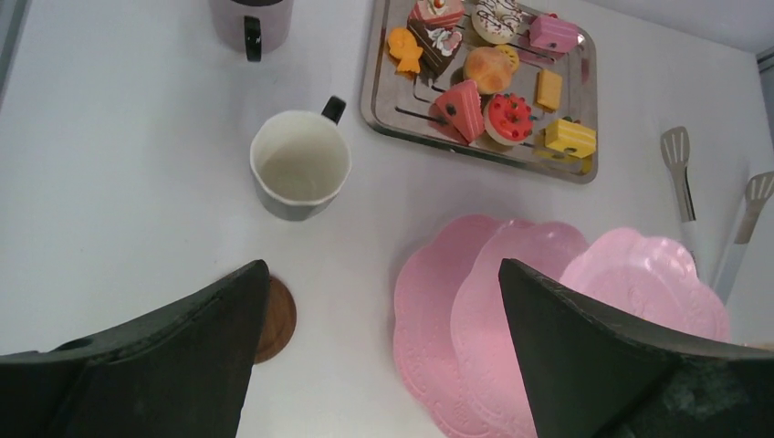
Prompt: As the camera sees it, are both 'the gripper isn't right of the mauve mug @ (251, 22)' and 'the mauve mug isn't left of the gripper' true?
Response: no

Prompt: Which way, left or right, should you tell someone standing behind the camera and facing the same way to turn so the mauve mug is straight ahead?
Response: left

